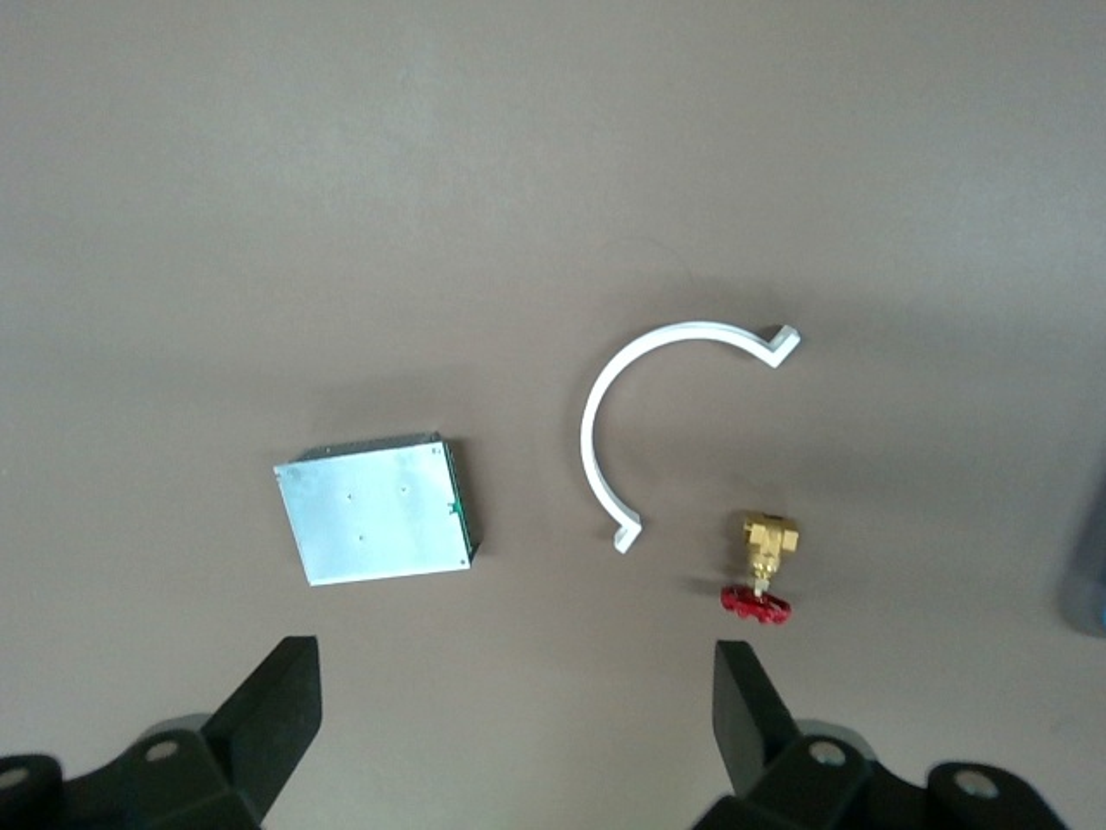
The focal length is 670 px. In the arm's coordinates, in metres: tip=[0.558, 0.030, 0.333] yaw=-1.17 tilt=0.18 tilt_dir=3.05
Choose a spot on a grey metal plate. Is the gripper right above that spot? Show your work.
Grey metal plate: pixel (375, 509)
Where the gripper would land: (583, 394)
Error right in the image ≈ -0.150 m
Error up in the image ≈ -0.078 m
Image right, in the arm's axes = (cos(yaw), sin(yaw)) = (cos(-1.17), sin(-1.17)) = (0.390, -0.921)
Image up, in the arm's axes = (-sin(yaw), cos(yaw)) = (0.921, 0.390)
Move = error right × image right + error up × image up = -0.150 × (0.390, -0.921) + (-0.078) × (0.921, 0.390) = (-0.130, 0.108) m
Target = tip + move = (0.558, 0.030) + (-0.130, 0.108) = (0.428, 0.138) m
Distance to move = √((-0.130)² + 0.108²) = 0.169 m
Lined up (within 0.02 m)? 0.169 ≥ 0.02, so no
